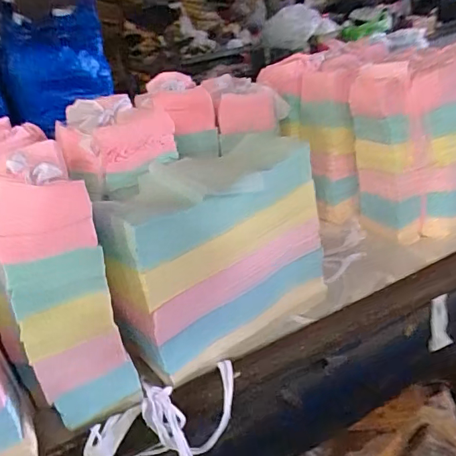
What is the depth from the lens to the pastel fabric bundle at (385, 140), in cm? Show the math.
Edges: (378, 63), (396, 240)
True span parallel to the image plane: about 35.6 cm
Apparent span = sqrt((396 - 378)^2 + (240 - 63)^2) = 178 px
Focal length: about 470 px
Distance = focal length * true span / apparent span = 470 * 35.6 / 178 = 94.0 cm
